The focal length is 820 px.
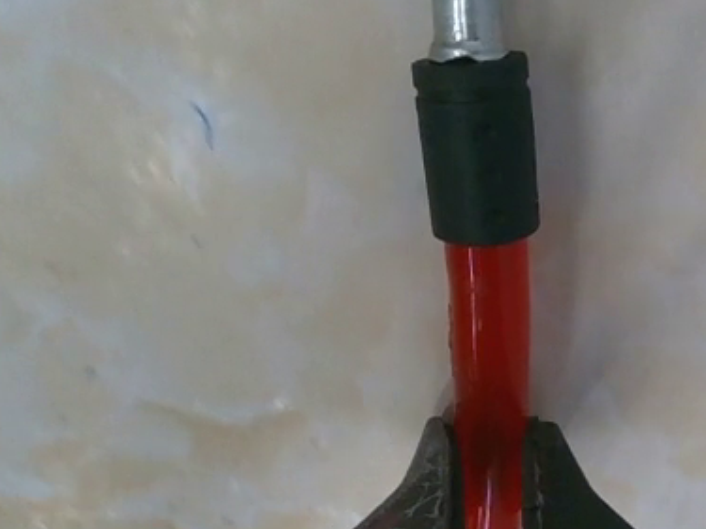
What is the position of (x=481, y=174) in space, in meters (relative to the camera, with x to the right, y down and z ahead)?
(0.018, -0.013, 0.116)

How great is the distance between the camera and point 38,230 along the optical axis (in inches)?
5.61

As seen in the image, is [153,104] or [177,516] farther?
[177,516]

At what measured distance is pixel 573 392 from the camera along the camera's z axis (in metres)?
0.143

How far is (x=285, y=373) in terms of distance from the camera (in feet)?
0.485

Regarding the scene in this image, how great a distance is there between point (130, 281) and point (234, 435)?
0.110ft

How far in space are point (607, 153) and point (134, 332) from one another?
8.4cm

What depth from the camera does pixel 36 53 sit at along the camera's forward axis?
131mm

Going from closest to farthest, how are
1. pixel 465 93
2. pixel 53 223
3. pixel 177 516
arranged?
1. pixel 465 93
2. pixel 53 223
3. pixel 177 516

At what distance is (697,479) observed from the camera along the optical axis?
14.7 cm

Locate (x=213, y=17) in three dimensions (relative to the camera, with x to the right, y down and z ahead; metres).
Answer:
(-0.019, -0.035, 0.125)

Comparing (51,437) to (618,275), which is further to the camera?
(51,437)

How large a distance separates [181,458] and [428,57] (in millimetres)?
87

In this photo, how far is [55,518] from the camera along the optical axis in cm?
16.6

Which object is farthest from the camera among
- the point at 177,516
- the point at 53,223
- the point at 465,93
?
the point at 177,516

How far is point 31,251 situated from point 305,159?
47mm

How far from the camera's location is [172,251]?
0.463ft

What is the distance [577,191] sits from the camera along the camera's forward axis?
0.128 metres

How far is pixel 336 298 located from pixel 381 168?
0.95 inches

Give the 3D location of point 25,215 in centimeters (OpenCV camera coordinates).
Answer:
(-5.0, -0.7, 14.2)

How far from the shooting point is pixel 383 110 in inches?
5.02

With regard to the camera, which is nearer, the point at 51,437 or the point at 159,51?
the point at 159,51

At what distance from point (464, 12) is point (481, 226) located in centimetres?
3.0
